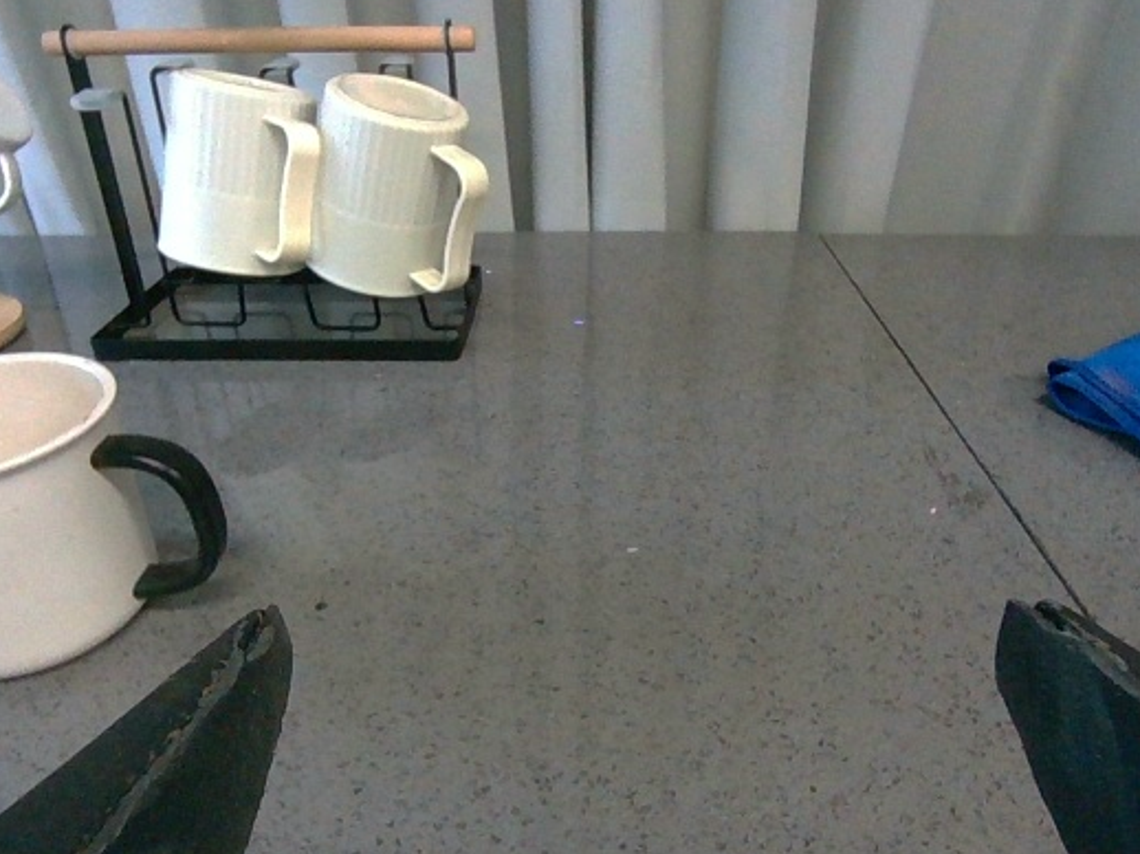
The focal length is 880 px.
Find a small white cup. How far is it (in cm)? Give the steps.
Position in the image: (245, 144)
Edge pixels: (232, 273), (247, 77)
Size in the image = √((247 − 232)² + (273 − 77)²) = 197 px
Actual size ≈ 10.2 cm
Distance from the camera = focal length × actual size ÷ size in the image = 880 × 10.2 ÷ 197 = 45.6 cm
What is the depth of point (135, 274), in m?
0.576
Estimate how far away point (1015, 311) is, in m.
0.588
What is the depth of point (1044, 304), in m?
0.599
